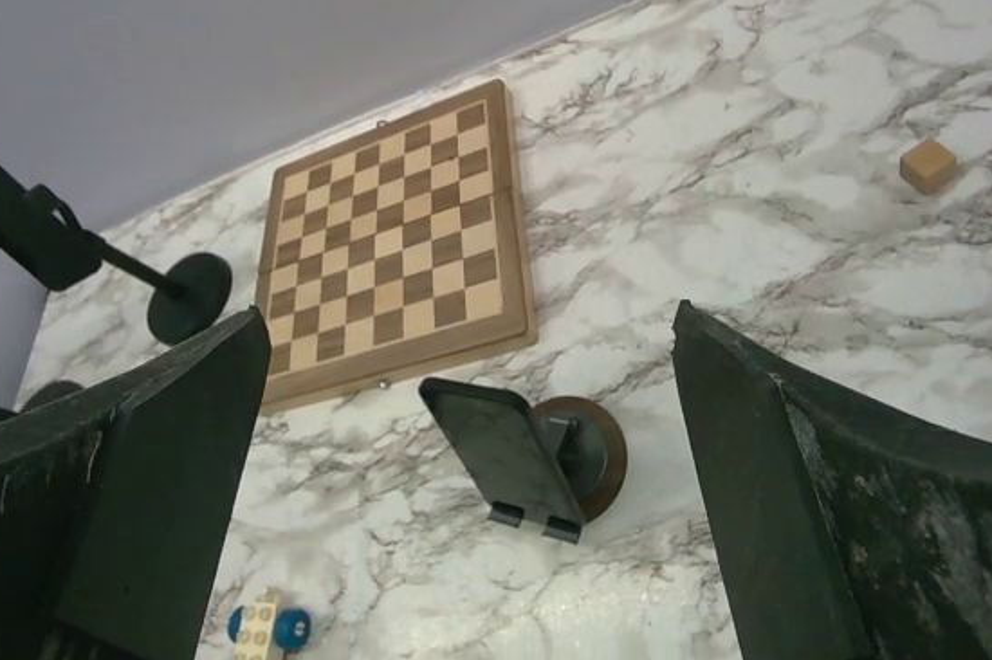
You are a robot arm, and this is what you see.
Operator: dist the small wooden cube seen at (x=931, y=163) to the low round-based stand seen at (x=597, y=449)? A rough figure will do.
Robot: The low round-based stand lies at a distance from the small wooden cube of about 12 inches.
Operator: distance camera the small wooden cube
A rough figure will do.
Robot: From where the picture was taken, the small wooden cube is about 19 inches away.
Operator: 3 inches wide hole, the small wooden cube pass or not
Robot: Yes.
